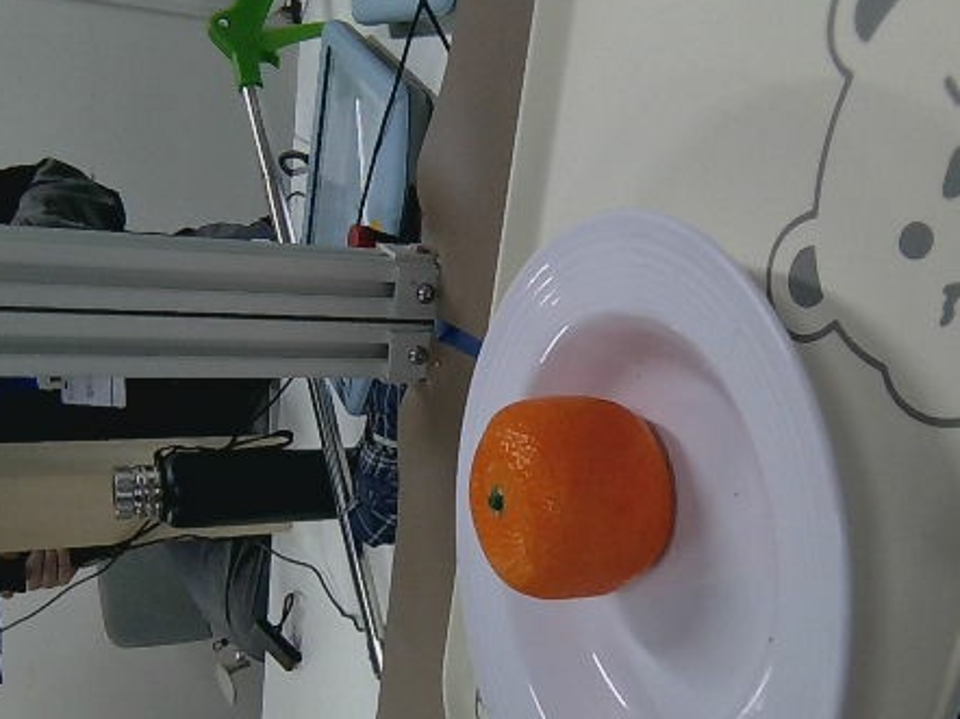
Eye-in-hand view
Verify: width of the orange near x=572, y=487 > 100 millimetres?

No

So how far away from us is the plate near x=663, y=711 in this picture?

The range from the camera to the plate near x=663, y=711 is 0.357 metres.

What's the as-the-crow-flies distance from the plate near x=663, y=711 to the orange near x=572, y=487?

A string stretched from the plate near x=663, y=711 to the orange near x=572, y=487 would measure 0.094 metres.

